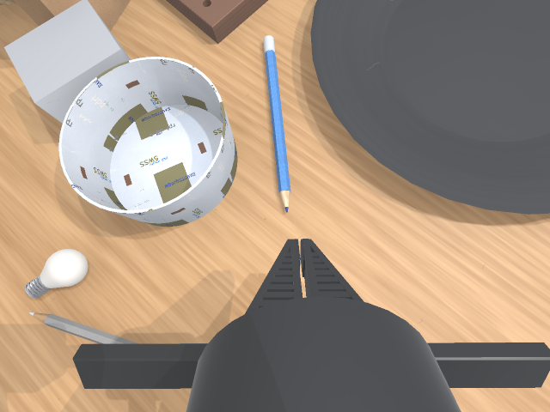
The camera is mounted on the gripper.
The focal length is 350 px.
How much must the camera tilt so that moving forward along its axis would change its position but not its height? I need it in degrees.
74°.
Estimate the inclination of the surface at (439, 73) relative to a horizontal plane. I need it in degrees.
0°.
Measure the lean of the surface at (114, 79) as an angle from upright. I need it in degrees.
3°.
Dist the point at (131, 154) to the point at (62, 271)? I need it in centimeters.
9.4 centimetres.
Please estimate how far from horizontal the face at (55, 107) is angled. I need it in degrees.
90°.
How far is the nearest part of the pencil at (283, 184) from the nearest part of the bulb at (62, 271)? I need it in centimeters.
13.8 centimetres.
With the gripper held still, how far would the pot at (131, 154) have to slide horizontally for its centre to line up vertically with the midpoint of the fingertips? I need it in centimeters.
12.1 centimetres.
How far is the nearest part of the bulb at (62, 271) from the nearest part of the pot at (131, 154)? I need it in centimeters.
3.8 centimetres.
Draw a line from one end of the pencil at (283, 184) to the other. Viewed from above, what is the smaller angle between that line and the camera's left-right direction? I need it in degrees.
85°.
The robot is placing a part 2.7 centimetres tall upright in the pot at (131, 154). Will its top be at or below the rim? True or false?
True.
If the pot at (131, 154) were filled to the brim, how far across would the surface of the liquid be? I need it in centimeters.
10.0 centimetres.
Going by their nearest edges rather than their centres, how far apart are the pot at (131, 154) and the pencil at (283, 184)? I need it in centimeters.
2.7 centimetres.
